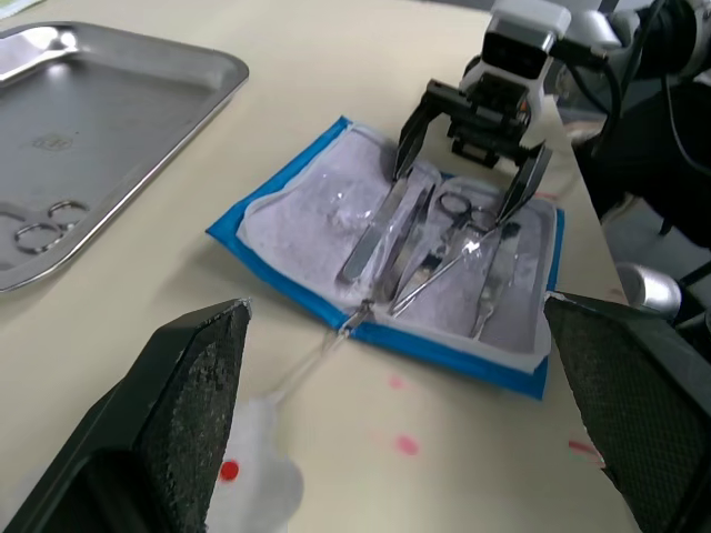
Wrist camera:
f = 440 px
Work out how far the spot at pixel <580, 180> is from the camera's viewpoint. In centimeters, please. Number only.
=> 34.3
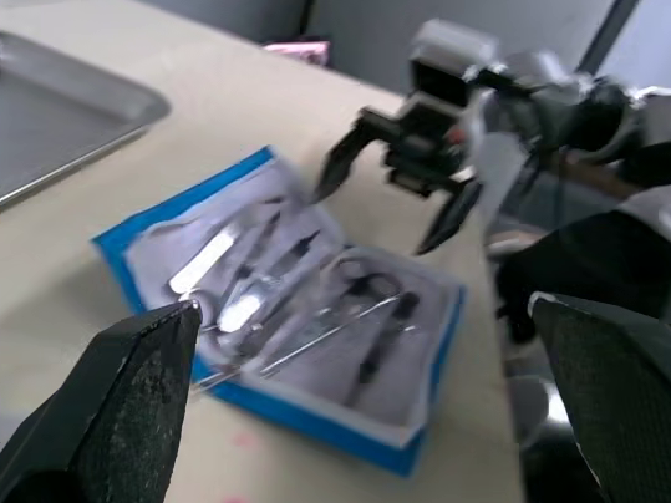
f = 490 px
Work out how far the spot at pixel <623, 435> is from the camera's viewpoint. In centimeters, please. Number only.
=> 7.3
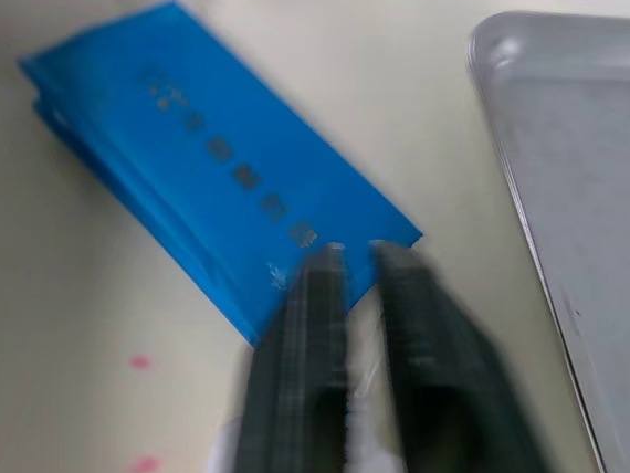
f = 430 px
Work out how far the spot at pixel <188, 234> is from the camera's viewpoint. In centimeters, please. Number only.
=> 16.3
